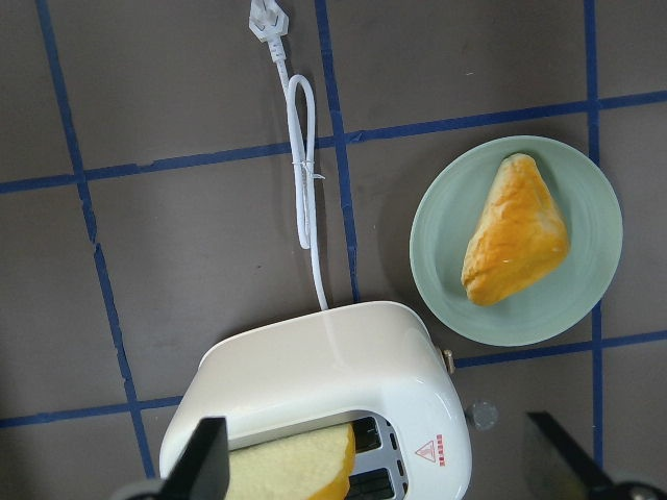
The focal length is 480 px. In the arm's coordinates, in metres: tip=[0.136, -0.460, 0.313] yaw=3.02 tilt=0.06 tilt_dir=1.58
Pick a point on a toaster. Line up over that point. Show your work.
Toaster: at (362, 365)
Where the gripper would land: (346, 261)
Offset right in the image ≈ 0.008 m
Offset up in the image ≈ -0.053 m
Image right, in the arm's axes = (cos(yaw), sin(yaw)) = (cos(3.02), sin(3.02)) = (-0.993, 0.121)
Image up, in the arm's axes = (-sin(yaw), cos(yaw)) = (-0.121, -0.993)
Move = offset right × image right + offset up × image up = 0.008 × (-0.993, 0.121) + (-0.053) × (-0.121, -0.993) = (-0.002, 0.054) m
New position = tip + move = (0.136, -0.460) + (-0.002, 0.054) = (0.134, -0.406) m
Length of the move = √((-0.002)² + 0.054²) = 0.054 m
Lined up before moving (within 0.02 m)? 0.054 ≥ 0.02, so no
